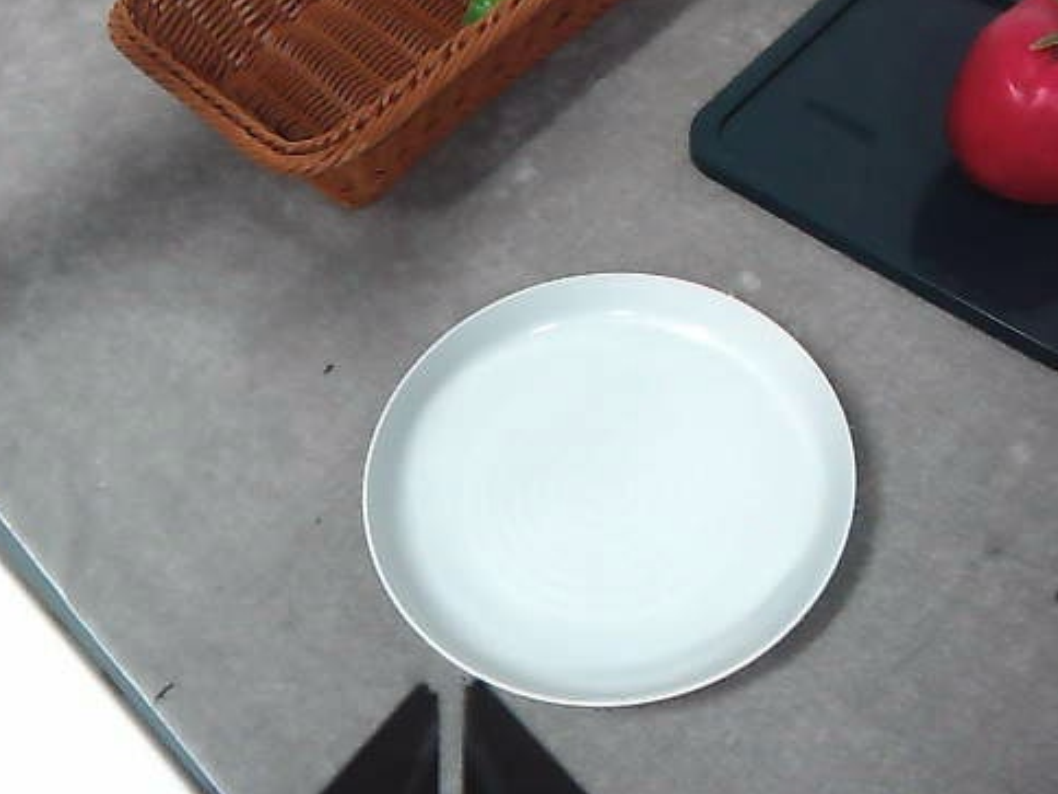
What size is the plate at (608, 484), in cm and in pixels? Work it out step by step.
Real size: about 18.7 cm
Opposite edges: (363, 491), (855, 491)
Size in pixels = 855 - 363 = 492 px
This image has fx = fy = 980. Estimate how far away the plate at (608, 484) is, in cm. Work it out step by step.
Depth = focal length * real size / size in pixels = 980 * 18.7 / 492 = 37.2 cm
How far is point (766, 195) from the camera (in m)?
0.433
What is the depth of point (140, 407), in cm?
46.9
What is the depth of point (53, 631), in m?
0.424
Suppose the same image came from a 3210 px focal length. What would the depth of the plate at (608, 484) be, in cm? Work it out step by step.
Depth = focal length * real size / size in pixels = 3210 * 18.7 / 492 = 122.0 cm
